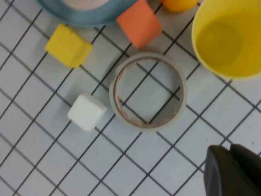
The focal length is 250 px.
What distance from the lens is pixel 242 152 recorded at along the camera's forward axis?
10.3 cm

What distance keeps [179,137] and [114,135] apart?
0.268 ft

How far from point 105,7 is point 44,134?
18.2 centimetres

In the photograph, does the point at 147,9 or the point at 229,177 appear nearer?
the point at 229,177

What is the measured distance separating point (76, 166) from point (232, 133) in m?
0.200

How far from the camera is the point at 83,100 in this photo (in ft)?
0.989

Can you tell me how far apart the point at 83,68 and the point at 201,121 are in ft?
0.532

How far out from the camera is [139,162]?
0.314m

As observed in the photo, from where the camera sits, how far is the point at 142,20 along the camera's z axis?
0.278 metres

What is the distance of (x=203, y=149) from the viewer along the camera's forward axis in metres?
0.302

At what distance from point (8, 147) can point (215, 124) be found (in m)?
0.275

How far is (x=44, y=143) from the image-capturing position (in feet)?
1.094

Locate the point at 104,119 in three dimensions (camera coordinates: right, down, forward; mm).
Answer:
(-34, 25, 313)

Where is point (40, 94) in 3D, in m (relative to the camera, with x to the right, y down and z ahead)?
(-0.122, -0.008, 0.333)

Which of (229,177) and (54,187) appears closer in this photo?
(229,177)

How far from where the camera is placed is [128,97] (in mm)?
313

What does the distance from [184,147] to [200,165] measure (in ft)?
0.093

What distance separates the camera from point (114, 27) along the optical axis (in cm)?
31.4

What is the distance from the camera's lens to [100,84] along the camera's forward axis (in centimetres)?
32.0

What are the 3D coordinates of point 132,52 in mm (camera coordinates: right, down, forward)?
(2, -60, 313)

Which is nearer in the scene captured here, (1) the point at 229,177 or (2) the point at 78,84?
(1) the point at 229,177
